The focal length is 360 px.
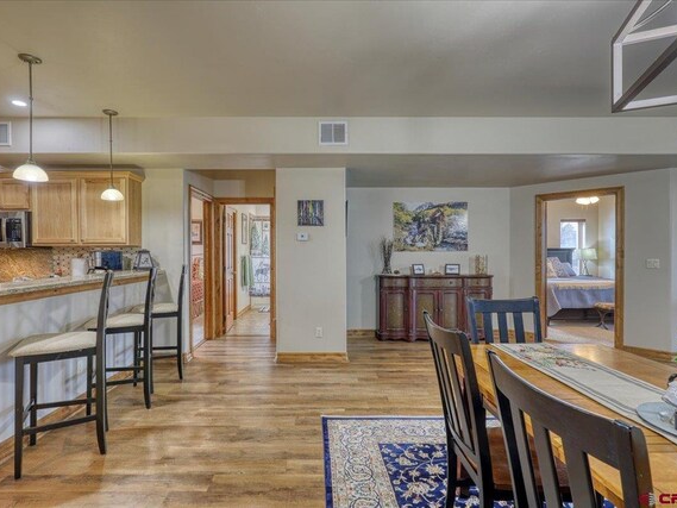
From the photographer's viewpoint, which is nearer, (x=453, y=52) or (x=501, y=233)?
(x=453, y=52)

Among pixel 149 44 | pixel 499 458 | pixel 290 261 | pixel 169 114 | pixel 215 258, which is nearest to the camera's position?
pixel 499 458

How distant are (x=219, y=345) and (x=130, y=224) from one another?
1.98 meters

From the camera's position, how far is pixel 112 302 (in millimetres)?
3456

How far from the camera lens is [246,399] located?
3163 millimetres

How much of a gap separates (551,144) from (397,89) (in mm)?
1788

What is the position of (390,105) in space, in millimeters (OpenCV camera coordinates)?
(484, -1383, 3365)

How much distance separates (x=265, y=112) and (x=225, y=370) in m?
2.73

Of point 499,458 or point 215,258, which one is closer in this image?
point 499,458

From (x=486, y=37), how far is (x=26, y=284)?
11.0 ft

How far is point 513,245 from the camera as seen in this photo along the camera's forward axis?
5673 millimetres

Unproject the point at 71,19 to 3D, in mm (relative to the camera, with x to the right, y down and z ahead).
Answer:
(-1585, -1393, 2115)

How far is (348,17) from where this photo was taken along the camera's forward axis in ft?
7.00

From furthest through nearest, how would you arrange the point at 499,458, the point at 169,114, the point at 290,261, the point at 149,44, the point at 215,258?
the point at 215,258
the point at 290,261
the point at 169,114
the point at 149,44
the point at 499,458

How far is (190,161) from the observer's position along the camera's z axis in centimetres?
391

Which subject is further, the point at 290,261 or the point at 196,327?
the point at 196,327

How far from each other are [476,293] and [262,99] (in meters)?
3.83

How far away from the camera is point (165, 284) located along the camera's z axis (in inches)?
169

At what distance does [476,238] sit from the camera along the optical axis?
5.71 metres

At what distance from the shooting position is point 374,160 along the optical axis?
3920 millimetres

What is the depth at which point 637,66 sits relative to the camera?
269cm

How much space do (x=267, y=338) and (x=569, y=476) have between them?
16.4ft

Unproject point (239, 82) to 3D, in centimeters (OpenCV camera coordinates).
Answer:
(-80, -139, 291)
